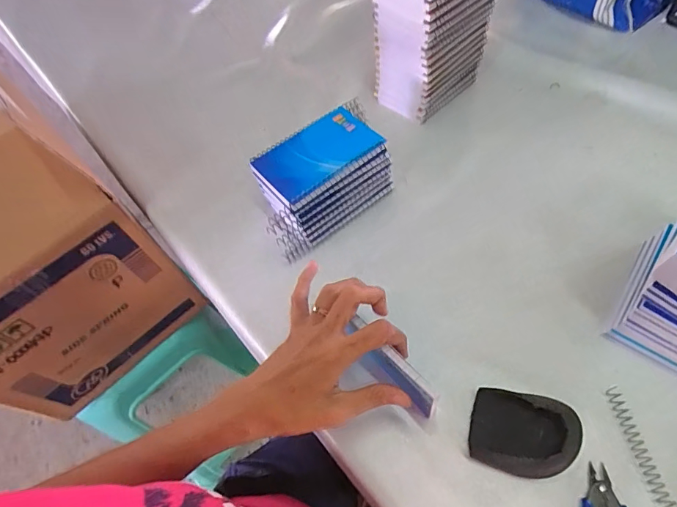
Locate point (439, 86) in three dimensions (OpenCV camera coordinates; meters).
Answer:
(0.133, -0.217, 0.540)

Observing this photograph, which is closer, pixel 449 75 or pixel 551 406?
pixel 551 406

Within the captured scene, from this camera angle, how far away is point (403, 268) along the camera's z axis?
45.6 cm

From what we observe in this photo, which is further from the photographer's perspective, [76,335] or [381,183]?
[76,335]

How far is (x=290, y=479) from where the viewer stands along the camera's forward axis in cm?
52.3

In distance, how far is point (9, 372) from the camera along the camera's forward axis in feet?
1.748

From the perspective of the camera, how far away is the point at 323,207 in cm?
45.5

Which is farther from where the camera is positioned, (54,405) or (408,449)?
(54,405)

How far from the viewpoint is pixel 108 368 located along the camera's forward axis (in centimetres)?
66.3

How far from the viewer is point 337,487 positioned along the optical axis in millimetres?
533

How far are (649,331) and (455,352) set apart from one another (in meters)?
0.170

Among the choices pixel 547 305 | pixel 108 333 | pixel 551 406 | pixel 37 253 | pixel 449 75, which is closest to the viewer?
pixel 551 406

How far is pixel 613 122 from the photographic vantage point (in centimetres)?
52.1

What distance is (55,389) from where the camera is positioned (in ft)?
1.982

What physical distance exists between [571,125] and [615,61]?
0.462ft

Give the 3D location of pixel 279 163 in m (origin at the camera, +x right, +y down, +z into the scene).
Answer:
(-0.063, -0.097, 0.460)

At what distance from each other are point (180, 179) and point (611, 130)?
0.558 metres

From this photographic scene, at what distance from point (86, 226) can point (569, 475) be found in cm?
54.6

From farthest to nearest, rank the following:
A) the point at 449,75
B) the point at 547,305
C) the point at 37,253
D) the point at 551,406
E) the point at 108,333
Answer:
1. the point at 108,333
2. the point at 449,75
3. the point at 37,253
4. the point at 547,305
5. the point at 551,406

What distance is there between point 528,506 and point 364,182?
340mm

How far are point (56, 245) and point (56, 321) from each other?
115mm

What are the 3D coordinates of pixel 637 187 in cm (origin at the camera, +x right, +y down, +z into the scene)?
(34.6, -7.6, 46.8)

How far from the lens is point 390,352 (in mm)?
335
